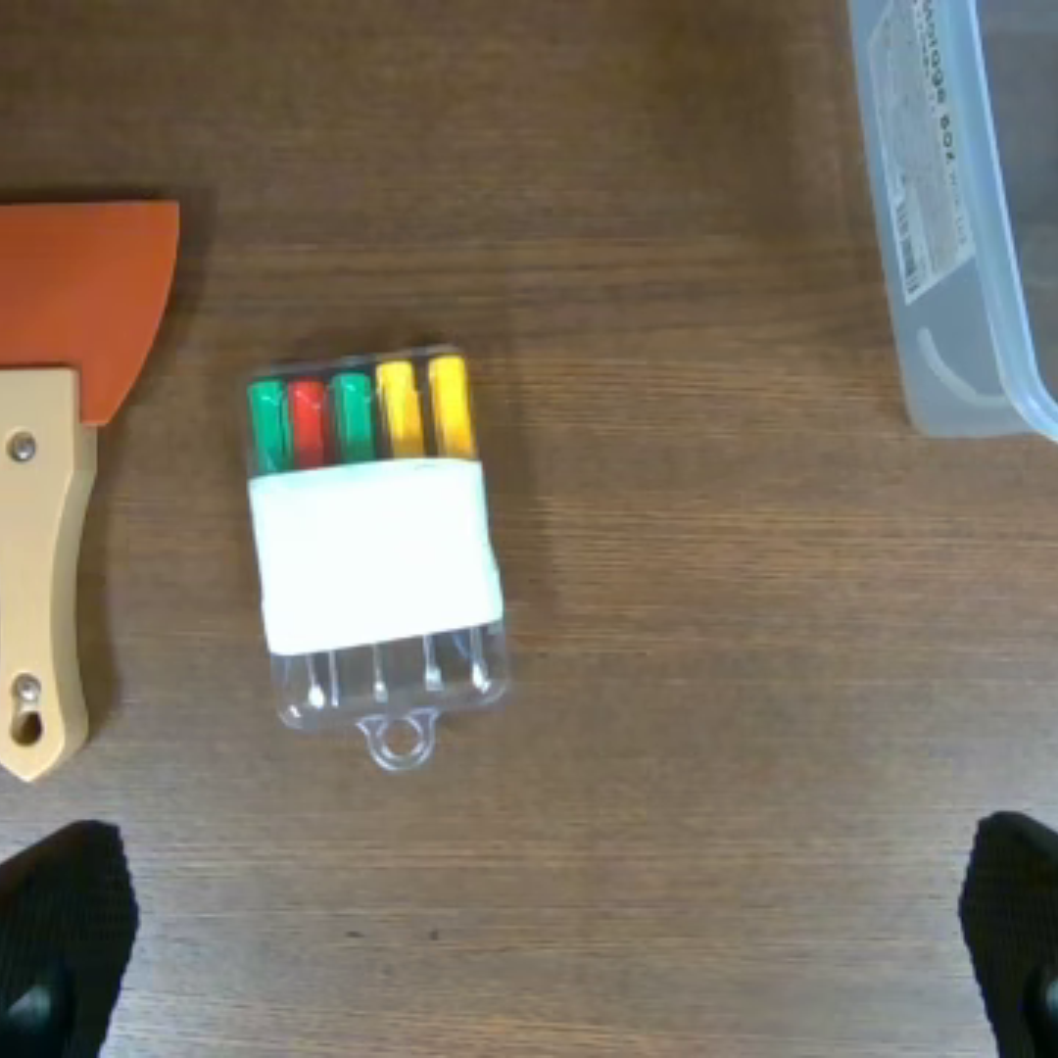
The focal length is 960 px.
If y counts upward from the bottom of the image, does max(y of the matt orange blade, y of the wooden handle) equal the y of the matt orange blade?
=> Yes
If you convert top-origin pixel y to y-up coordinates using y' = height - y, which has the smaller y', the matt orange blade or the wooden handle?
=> The wooden handle
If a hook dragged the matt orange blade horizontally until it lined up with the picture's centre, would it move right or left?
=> Right
